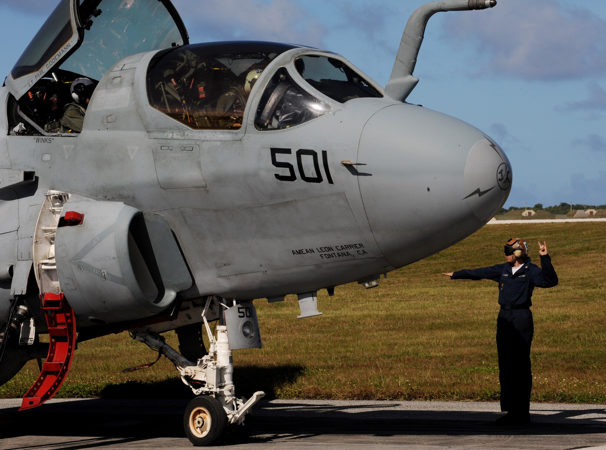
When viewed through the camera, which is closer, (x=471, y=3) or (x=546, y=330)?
(x=471, y=3)

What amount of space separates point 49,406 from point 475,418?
27.4 ft

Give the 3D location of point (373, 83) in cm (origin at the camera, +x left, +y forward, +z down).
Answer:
(-67, 1502, -136)

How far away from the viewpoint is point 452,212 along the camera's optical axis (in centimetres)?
1309

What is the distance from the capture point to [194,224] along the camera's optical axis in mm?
15391

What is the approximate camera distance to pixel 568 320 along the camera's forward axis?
3894 cm

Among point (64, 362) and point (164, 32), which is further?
point (164, 32)

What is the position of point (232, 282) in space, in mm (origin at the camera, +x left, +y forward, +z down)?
(703, 15625, 573)

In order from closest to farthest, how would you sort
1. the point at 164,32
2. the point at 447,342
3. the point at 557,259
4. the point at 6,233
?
the point at 6,233 → the point at 164,32 → the point at 447,342 → the point at 557,259

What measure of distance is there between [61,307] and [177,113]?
227 cm

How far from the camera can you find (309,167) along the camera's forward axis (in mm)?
13977

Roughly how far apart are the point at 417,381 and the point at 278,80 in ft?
35.5

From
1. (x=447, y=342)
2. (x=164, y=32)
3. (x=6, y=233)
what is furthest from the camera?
(x=447, y=342)

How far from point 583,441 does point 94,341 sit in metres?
25.3

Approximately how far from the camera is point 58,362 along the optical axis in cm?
1578

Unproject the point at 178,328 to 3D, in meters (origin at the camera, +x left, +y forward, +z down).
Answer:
(1.54, 19.41, 1.28)

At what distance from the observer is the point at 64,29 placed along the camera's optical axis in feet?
54.5

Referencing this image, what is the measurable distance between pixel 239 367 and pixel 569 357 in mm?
6134

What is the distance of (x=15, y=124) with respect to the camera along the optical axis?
1756 cm

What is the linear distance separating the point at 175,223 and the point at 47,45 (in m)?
2.76

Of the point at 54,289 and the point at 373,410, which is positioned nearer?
the point at 54,289

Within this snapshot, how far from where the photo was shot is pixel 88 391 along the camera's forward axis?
26.5 metres

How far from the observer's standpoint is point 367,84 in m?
15.0
